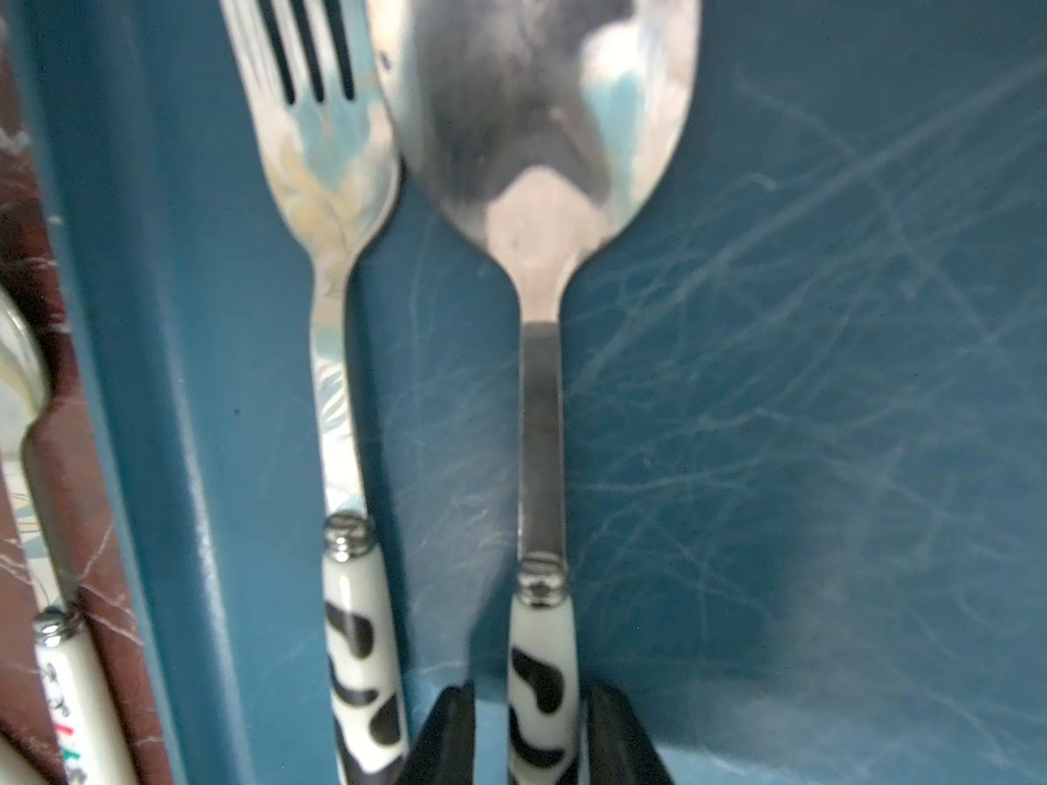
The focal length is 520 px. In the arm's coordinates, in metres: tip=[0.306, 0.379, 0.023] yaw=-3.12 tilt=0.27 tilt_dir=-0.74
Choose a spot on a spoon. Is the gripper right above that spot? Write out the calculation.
Spoon: at (537, 62)
Spot straight below the gripper: (532, 716)
Gap right in the picture ≈ 0.001 m
Gap up in the picture ≈ 0.096 m
Picture right, in the arm's axes = (cos(yaw), sin(yaw)) = (cos(-3.12), sin(-3.12)) = (-1.000, -0.022)
Picture up, in the arm's axes = (-sin(yaw), cos(yaw)) = (0.022, -1.000)
Move = gap right × picture right + gap up × picture up = 0.001 × (-1.000, -0.022) + 0.096 × (0.022, -1.000) = (0.001, -0.096) m
Target = tip + move = (0.306, 0.379) + (0.001, -0.096) = (0.307, 0.283) m
Length of the move = √(0.001² + (-0.096)²) = 0.096 m
Lined up (within 0.02 m)? 0.096 ≥ 0.02, so no
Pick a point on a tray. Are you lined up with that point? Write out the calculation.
Tray: at (922, 335)
Spot straight below the gripper: (532, 716)
Gap right in the picture ≈ 0.050 m
Gap up in the picture ≈ 0.066 m
Picture right, in the arm's axes = (cos(yaw), sin(yaw)) = (cos(-3.12), sin(-3.12)) = (-1.000, -0.022)
Picture up, in the arm's axes = (-sin(yaw), cos(yaw)) = (0.022, -1.000)
Move = gap right × picture right + gap up × picture up = 0.050 × (-1.000, -0.022) + 0.066 × (0.022, -1.000) = (-0.049, -0.067) m
Target = tip + move = (0.306, 0.379) + (-0.049, -0.067) = (0.257, 0.312) m
Length of the move = √((-0.049)² + (-0.067)²) = 0.083 m
Lined up (within 0.02 m)? 0.083 ≥ 0.02, so no
